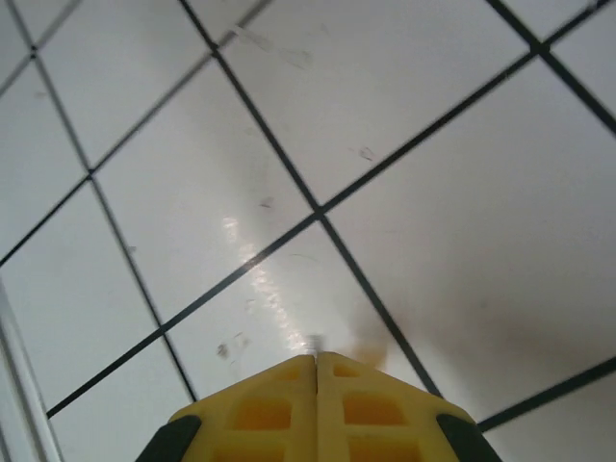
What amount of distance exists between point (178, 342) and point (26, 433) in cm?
12.5

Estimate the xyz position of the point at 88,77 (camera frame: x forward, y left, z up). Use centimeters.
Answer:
(22.0, 12.8, 9.2)

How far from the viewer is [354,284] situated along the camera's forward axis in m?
0.154

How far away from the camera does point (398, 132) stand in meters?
0.151

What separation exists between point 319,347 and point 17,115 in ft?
0.798

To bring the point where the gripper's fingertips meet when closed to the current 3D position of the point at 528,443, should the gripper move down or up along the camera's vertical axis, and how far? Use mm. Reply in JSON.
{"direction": "down", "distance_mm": 37}

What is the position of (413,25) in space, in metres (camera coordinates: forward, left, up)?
(0.151, -0.042, 0.084)

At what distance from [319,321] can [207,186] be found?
84 millimetres

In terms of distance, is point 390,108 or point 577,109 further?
point 390,108

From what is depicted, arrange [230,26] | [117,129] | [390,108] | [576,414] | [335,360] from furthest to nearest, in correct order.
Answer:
[117,129] → [230,26] → [390,108] → [576,414] → [335,360]

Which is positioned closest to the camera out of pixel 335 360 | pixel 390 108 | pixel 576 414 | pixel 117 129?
pixel 335 360

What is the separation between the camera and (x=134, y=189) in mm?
201

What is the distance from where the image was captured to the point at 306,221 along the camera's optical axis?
164 mm

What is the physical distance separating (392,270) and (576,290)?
0.201 feet

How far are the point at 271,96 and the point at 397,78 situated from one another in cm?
5.6

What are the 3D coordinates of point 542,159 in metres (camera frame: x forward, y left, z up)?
(0.132, -0.082, 0.026)

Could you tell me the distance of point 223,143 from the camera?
0.182m

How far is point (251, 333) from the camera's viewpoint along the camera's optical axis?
17.0 centimetres

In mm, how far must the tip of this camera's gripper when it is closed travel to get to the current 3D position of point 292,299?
72

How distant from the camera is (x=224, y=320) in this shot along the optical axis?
0.577 feet

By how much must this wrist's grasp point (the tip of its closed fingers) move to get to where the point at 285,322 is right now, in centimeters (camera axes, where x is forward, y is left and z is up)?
(7.2, 1.2, -0.4)

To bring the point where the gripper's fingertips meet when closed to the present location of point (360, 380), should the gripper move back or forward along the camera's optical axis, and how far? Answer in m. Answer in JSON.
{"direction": "back", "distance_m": 0.018}

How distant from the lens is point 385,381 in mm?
74

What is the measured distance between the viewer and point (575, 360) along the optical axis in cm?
12.5

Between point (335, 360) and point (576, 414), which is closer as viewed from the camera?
point (335, 360)

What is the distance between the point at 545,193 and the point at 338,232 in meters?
0.076

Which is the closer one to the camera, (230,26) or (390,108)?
(390,108)
